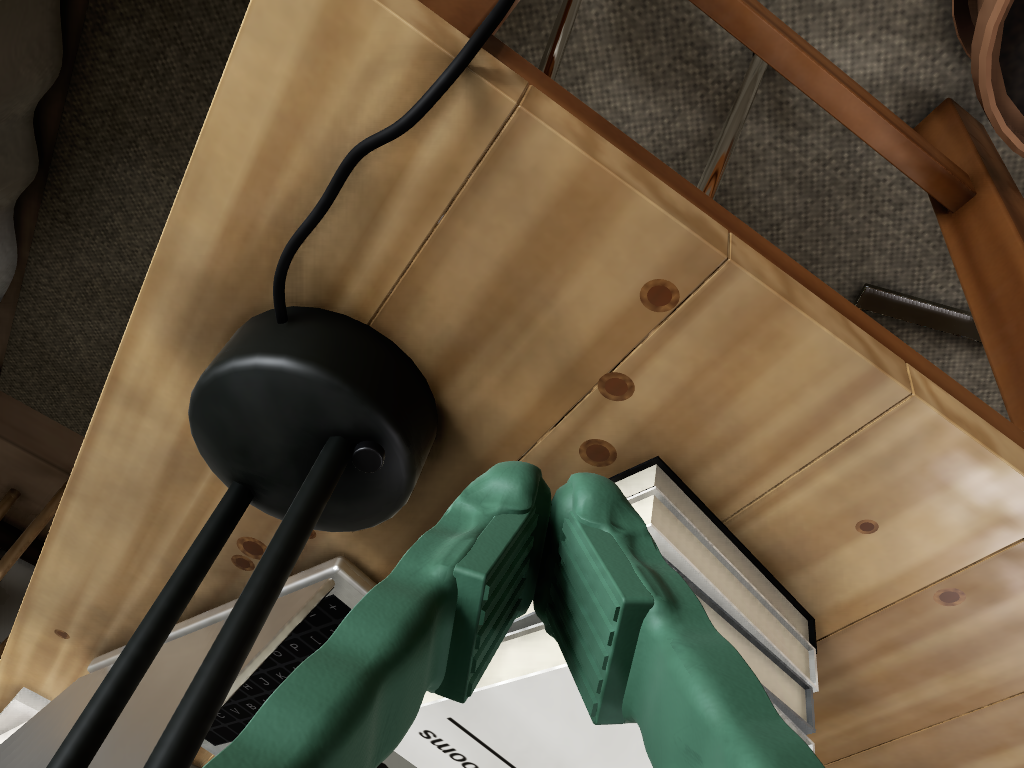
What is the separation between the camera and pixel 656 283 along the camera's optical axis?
33.1 centimetres

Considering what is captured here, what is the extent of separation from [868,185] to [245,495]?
91.0 cm

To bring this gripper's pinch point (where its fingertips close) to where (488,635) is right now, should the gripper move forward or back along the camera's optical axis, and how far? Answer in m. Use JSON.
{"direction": "back", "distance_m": 0.031}

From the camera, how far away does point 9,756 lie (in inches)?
21.11

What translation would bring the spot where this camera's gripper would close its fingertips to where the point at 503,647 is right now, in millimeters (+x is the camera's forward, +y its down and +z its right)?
(215, 93, -10)

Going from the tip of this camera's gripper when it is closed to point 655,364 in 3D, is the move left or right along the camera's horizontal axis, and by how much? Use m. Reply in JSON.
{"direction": "right", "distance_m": 0.056}

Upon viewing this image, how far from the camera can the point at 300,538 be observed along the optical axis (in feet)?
1.04

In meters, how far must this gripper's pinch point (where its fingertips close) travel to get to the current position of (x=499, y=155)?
0.18

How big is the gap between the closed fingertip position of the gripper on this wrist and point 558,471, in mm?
238

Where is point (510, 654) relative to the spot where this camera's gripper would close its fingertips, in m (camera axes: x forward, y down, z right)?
(0.208, 0.094, -0.007)

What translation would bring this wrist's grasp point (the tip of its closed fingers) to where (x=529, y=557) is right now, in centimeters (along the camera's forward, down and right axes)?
(-1.3, 0.2, -0.3)

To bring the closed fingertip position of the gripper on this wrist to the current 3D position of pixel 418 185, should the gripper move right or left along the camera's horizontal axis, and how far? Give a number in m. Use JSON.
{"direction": "left", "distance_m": 0.043}

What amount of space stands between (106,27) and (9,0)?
0.429 ft

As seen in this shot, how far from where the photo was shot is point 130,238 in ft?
4.40

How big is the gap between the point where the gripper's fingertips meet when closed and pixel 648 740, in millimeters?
53

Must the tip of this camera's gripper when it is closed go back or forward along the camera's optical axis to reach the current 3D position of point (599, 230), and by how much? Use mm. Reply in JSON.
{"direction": "forward", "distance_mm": 148}

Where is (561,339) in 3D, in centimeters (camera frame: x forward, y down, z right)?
(35.9, -1.9, 2.2)

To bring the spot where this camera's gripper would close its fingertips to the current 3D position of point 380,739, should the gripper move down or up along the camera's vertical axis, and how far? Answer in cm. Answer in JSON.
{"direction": "down", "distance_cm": 1.8}

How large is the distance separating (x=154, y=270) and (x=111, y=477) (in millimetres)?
174

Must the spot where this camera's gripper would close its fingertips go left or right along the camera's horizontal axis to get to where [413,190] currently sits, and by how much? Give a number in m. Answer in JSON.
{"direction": "left", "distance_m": 0.046}
